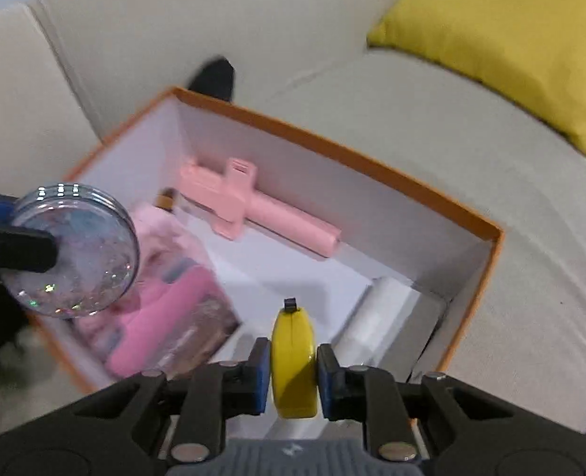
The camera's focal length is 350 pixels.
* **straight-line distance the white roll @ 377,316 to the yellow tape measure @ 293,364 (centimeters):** 13.3
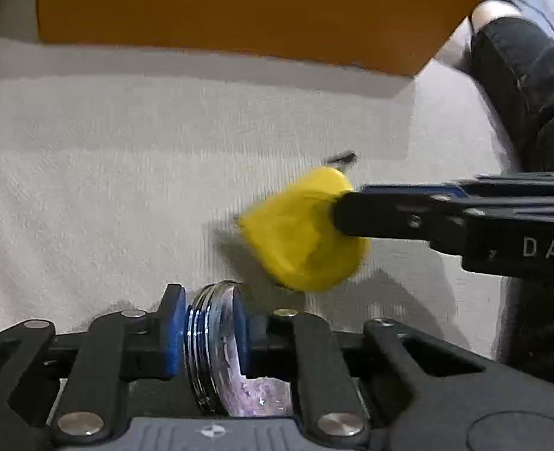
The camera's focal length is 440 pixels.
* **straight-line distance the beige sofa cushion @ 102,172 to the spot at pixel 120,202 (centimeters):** 2.0
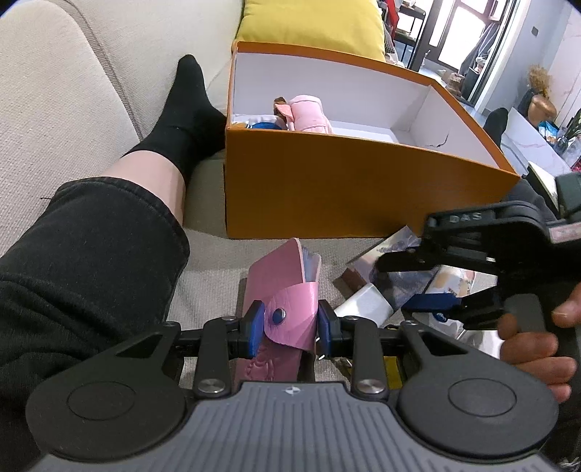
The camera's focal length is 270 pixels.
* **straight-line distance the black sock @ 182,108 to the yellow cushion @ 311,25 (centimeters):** 54.1
